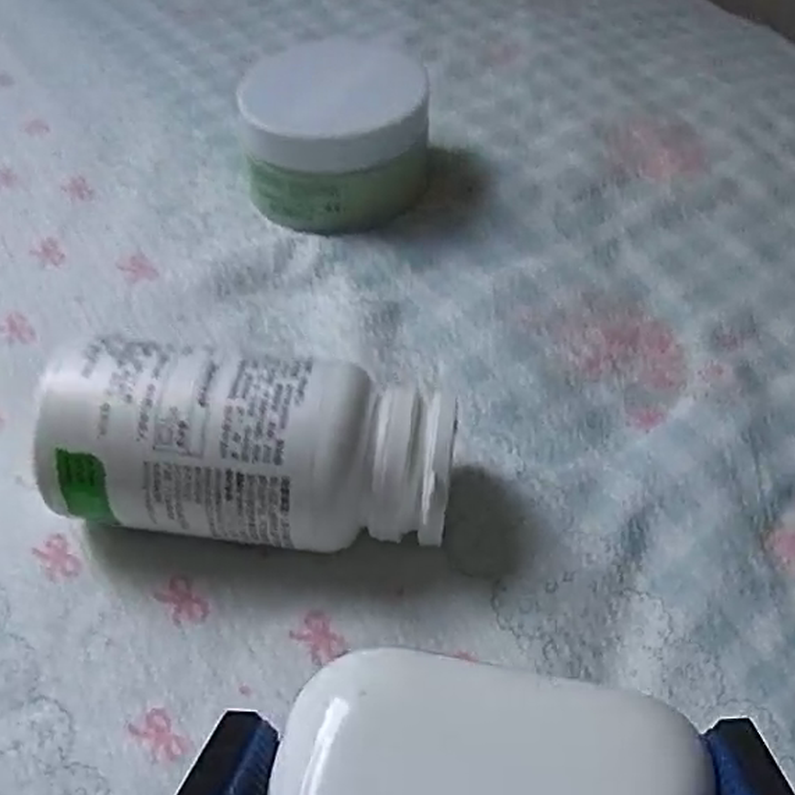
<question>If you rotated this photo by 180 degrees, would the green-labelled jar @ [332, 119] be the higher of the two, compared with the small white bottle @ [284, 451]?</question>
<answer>No</answer>
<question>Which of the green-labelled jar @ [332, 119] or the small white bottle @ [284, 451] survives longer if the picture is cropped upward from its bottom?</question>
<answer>The green-labelled jar</answer>
